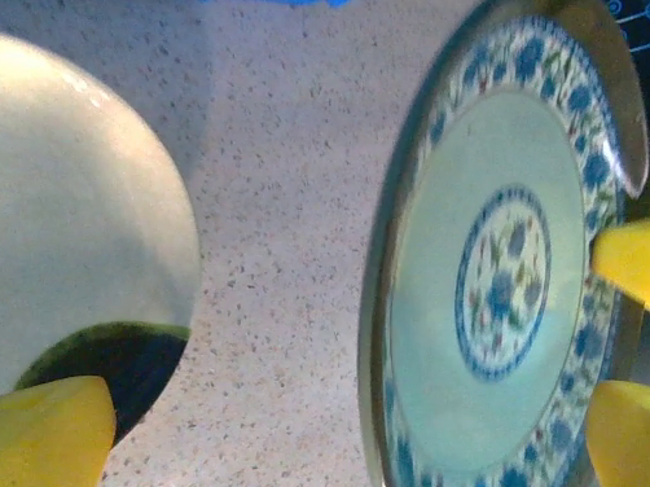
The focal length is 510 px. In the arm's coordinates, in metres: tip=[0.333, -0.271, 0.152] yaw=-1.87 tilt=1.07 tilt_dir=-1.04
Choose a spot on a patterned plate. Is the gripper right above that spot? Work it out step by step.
Patterned plate: pixel (491, 323)
Spot straight below the gripper: (347, 407)
Gap right in the image ≈ 0.060 m
Gap up in the image ≈ 0.018 m
Image right, in the arm's axes = (cos(yaw), sin(yaw)) = (cos(-1.87), sin(-1.87)) = (-0.295, -0.956)
Image up, in the arm's axes = (-sin(yaw), cos(yaw)) = (0.956, -0.295)
Move = gap right × image right + gap up × image up = 0.060 × (-0.295, -0.956) + 0.018 × (0.956, -0.295) = (0.000, -0.063) m
Target = tip + move = (0.333, -0.271) + (0.000, -0.063) = (0.333, -0.334) m
Length of the move = √(0.000² + (-0.063)²) = 0.063 m
Lined up (within 0.02 m)? 0.063 ≥ 0.02, so no
